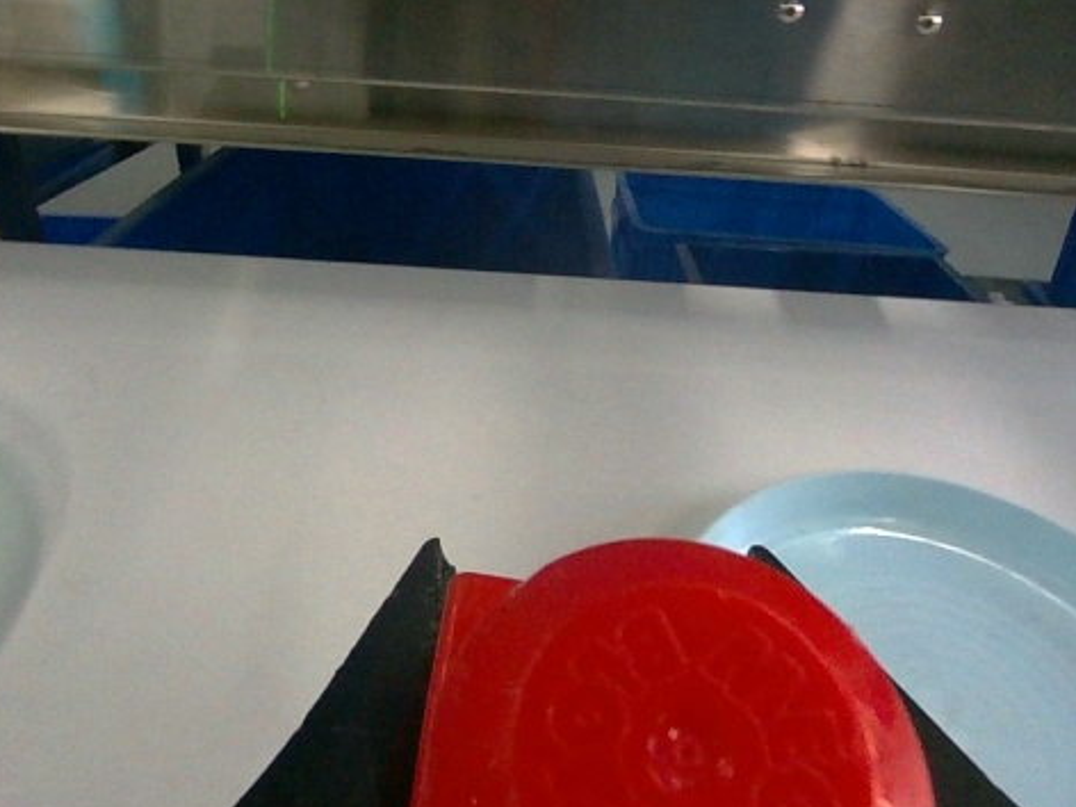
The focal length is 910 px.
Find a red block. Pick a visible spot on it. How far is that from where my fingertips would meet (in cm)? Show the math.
Where the fingertips would meet: at (593, 570), depth ≈ 10.1 cm
Red block: at (666, 732), depth ≈ 6.2 cm
Forward = object depth - fingertip depth = 6.2 - 10.1 = -3.9 cm
Right of the fingertips ≈ 0.2 cm
Down from the fingertips ≈ 0.2 cm
Distance = sqrt(forward^2 + right^2 + down^2) = sqrt((-3.9)^2 + 0.2^2 + 0.2^2) = 3.9 cm
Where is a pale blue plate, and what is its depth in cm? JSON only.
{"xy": [1054, 644], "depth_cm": 31.0}
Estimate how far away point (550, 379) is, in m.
0.419
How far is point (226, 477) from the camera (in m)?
0.355
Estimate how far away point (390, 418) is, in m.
0.390
